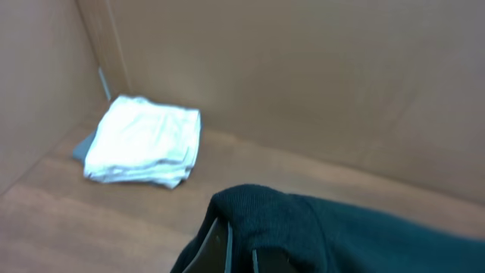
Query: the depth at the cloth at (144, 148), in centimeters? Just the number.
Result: 67.1
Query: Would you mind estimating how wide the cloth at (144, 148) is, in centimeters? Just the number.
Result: 27.6
